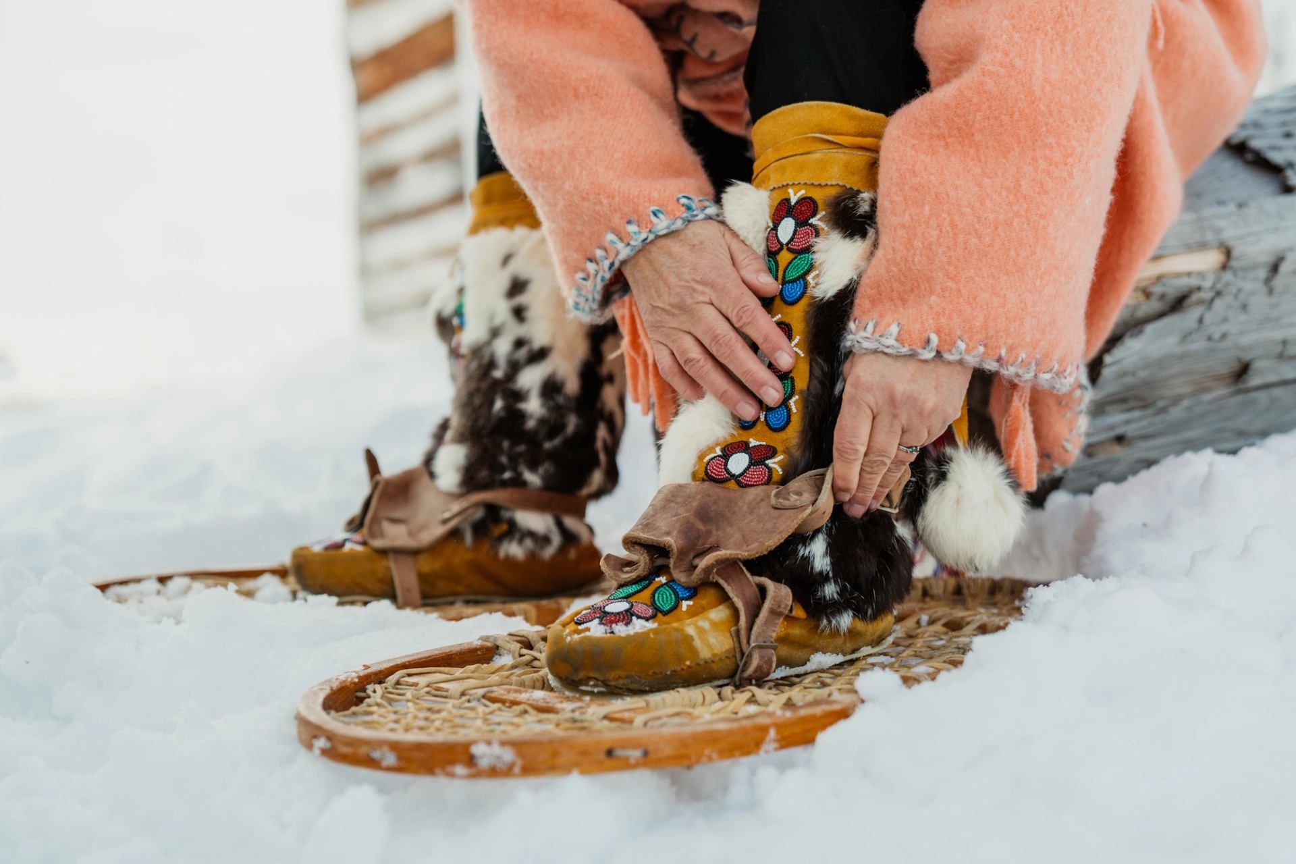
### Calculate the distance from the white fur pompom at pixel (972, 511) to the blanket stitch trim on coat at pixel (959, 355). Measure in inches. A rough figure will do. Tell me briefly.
Looks like 5 inches.

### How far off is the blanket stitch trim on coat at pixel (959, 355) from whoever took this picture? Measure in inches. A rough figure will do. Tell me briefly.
Roughly 27 inches.

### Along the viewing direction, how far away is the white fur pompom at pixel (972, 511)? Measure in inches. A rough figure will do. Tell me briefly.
Somewhere near 30 inches.

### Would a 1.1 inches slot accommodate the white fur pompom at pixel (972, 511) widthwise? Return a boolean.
False

